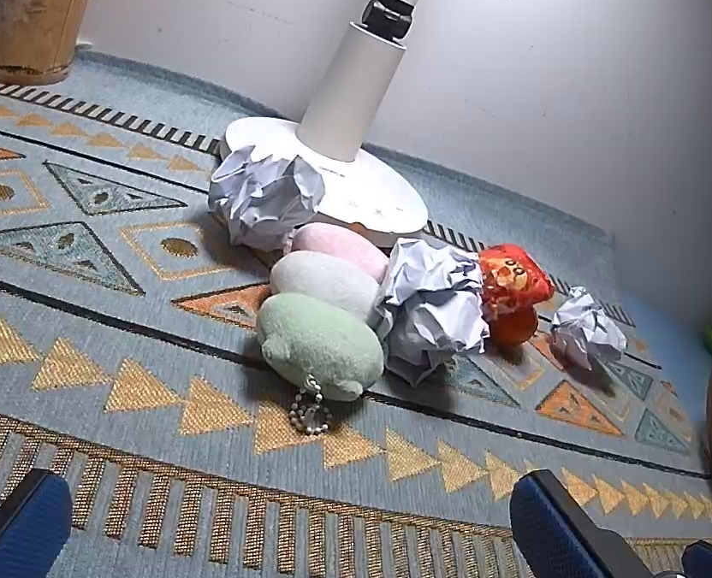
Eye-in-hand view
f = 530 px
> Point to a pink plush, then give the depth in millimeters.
x=337, y=247, 255 mm
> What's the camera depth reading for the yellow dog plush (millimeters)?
Not in the image.
